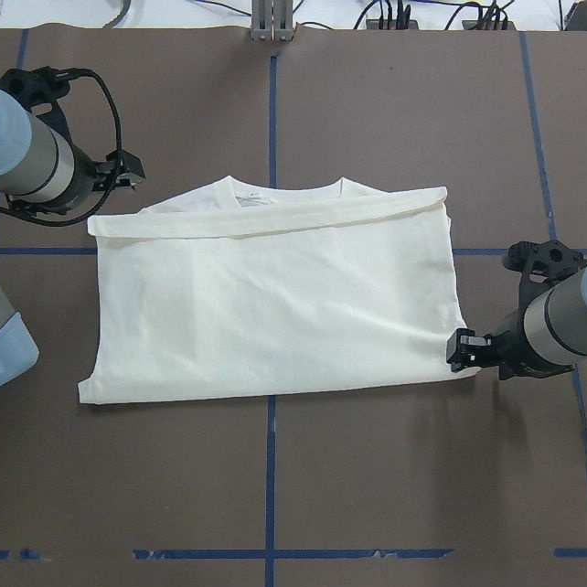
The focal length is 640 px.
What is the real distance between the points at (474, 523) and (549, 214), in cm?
45.7
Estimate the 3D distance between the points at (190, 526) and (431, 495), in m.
0.295
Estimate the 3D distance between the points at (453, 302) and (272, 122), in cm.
39.1
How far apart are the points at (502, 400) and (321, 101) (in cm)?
52.4
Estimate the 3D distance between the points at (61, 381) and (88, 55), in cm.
54.3
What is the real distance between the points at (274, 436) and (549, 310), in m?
0.367
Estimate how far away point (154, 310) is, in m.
0.847
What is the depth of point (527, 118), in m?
0.983
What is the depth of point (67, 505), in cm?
77.2
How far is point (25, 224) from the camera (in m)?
0.907
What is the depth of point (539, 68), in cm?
101.8
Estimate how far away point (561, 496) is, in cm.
78.6
